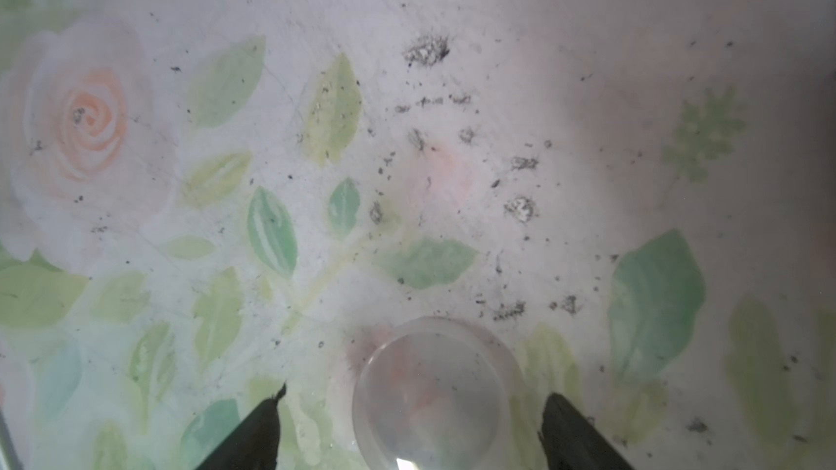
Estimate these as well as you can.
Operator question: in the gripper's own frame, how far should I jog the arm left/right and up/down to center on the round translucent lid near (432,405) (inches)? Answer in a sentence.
It's 0.3 inches to the right and 0.9 inches down.

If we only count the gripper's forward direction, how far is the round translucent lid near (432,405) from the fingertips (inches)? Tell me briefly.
Roughly 0.7 inches.

